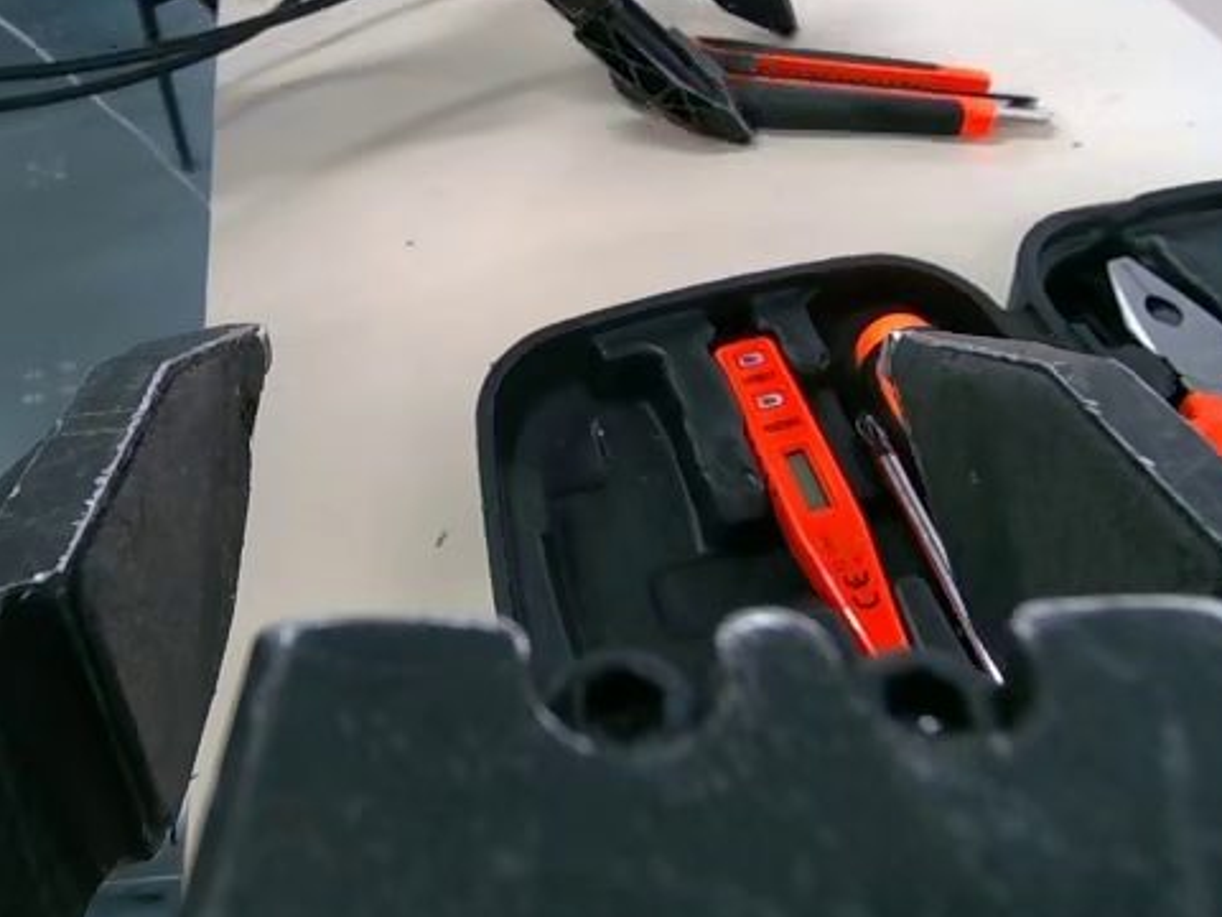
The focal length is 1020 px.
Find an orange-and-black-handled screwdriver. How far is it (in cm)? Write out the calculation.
Pixel: (815, 510)
Edge pixels: (776, 513), (846, 483)
Apparent span = √((846 − 776)² + (513 − 483)²) = 76 px
True span ≈ 1.9 cm
Depth = focal length × true span / apparent span = 1020 × 1.9 / 76 = 25.5 cm
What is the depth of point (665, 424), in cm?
26.8
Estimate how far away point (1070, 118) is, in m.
0.36
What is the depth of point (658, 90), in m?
0.37
